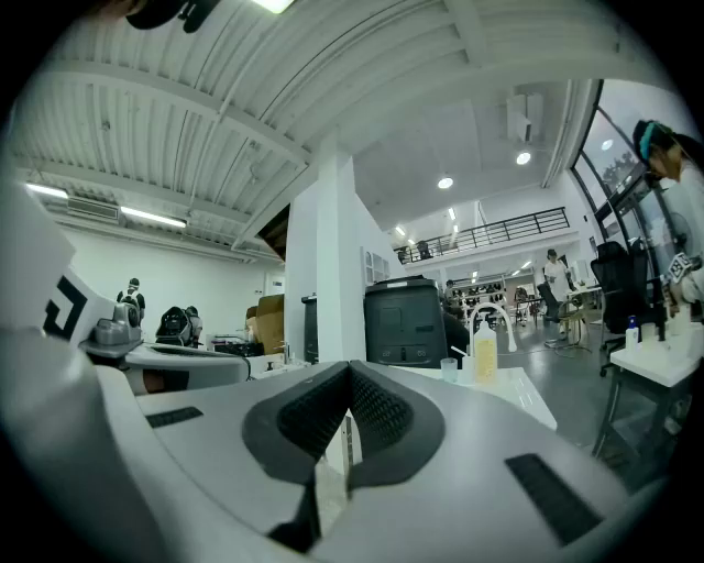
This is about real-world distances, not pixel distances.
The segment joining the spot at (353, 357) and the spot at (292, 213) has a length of 182 centimeters.
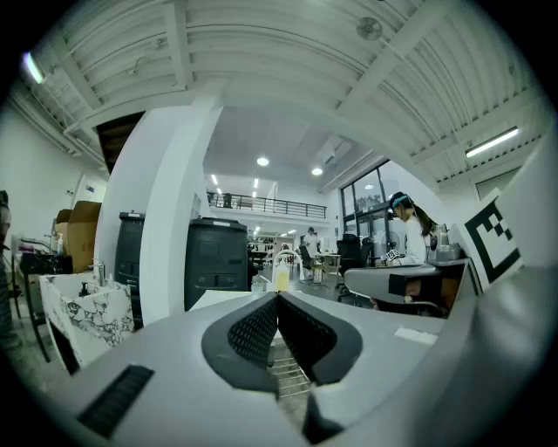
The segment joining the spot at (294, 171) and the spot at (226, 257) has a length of 603 centimeters.
